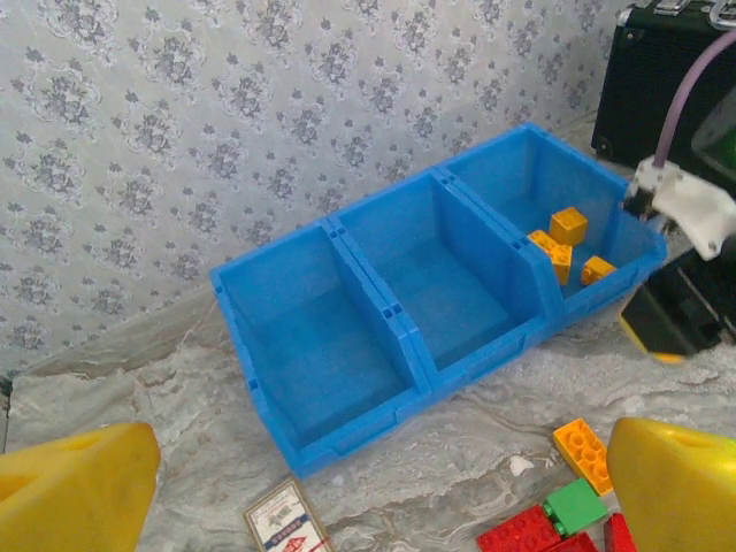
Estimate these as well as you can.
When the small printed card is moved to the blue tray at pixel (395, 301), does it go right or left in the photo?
right

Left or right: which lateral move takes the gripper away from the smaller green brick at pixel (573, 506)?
left

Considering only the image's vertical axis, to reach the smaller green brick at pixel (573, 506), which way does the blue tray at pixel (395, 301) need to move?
down

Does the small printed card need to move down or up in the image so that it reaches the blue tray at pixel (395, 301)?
up

